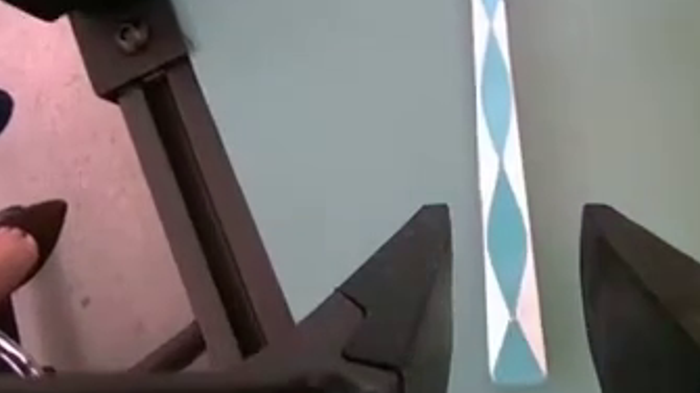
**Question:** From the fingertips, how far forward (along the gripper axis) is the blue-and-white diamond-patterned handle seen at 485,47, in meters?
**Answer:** 0.049 meters

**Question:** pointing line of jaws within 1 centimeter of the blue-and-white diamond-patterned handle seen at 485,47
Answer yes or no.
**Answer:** no

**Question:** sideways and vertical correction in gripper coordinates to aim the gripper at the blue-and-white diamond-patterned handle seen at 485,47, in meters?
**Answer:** left by 0.004 meters and up by 0.020 meters

